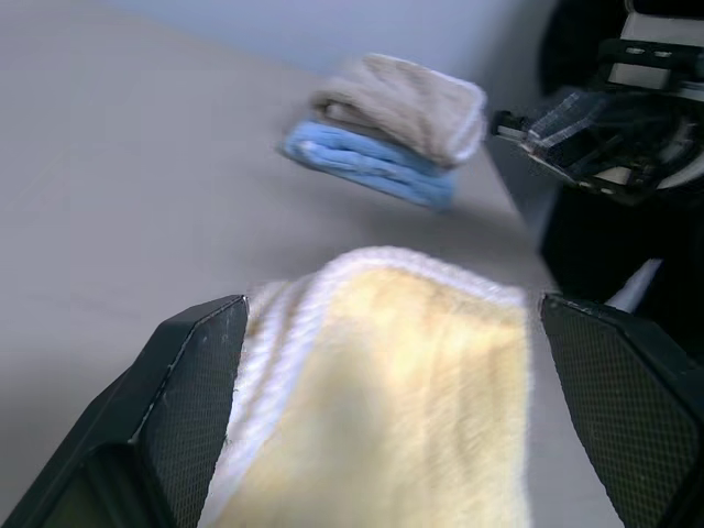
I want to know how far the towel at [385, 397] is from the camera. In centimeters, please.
16.9 centimeters
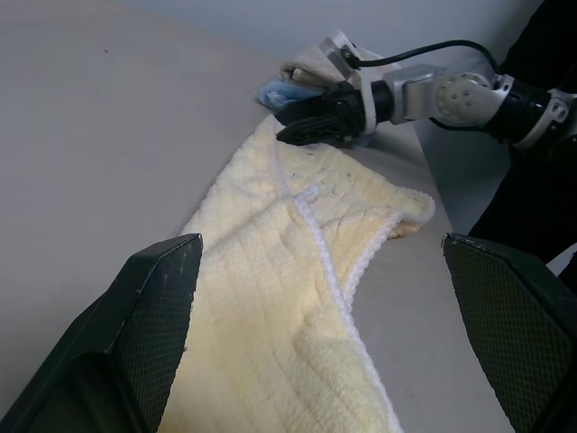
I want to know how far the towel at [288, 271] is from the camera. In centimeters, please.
20.6 centimeters
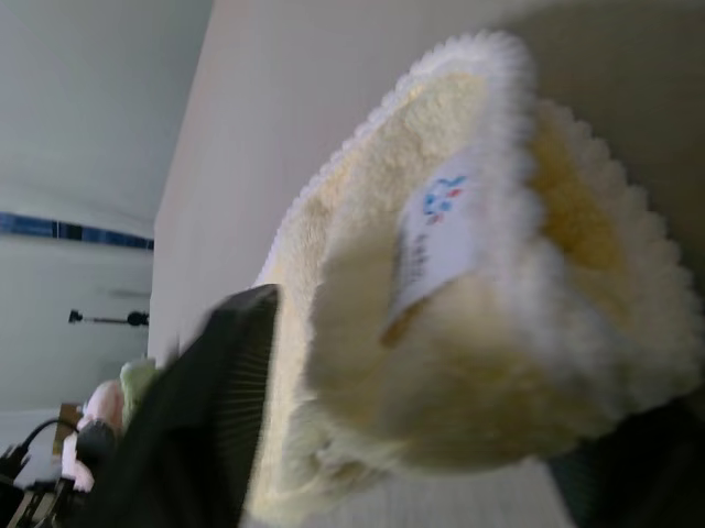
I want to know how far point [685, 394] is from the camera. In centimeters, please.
6.4 centimeters
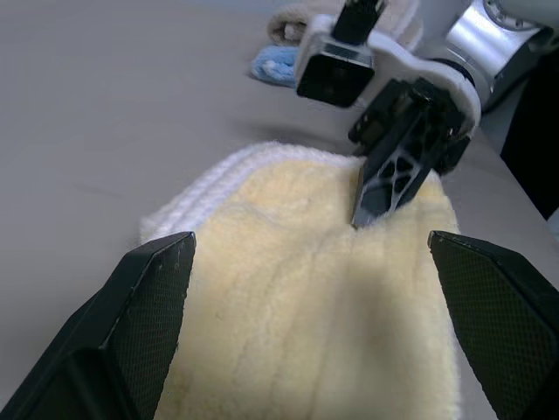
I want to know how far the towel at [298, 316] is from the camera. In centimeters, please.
11.2 centimeters
